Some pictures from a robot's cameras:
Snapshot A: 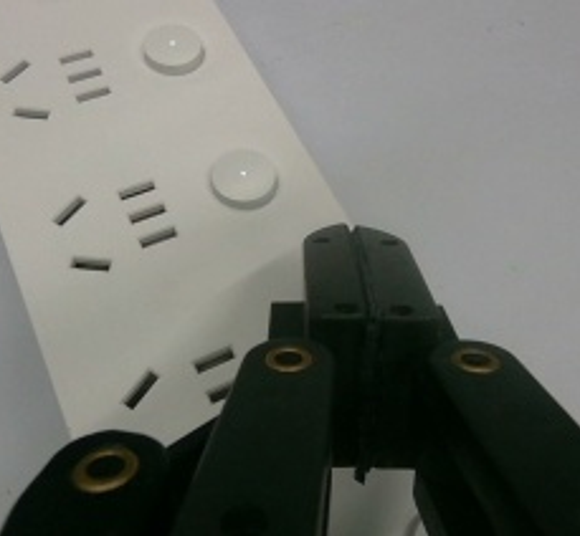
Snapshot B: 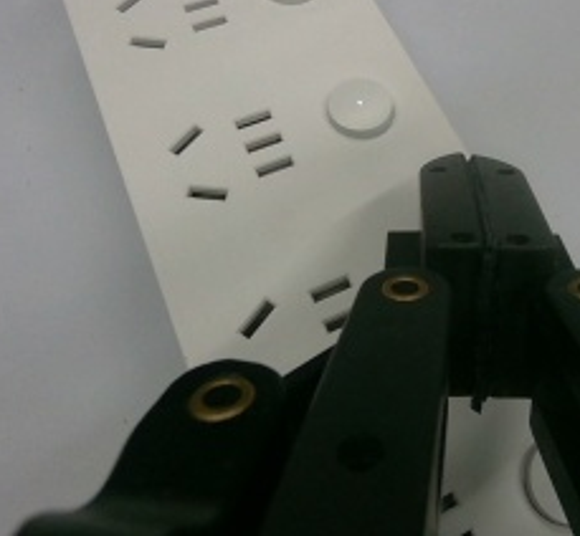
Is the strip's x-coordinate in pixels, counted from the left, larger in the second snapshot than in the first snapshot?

Yes

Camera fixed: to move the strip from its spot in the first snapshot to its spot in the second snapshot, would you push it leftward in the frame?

No

